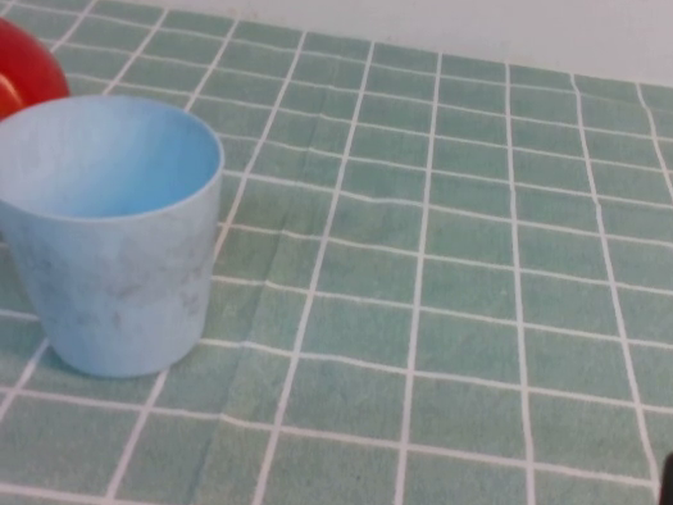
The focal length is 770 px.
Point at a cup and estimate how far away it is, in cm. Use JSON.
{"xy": [113, 232], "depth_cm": 24.2}
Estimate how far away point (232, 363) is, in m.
0.31
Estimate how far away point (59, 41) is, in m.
0.49
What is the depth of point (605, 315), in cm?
36.9
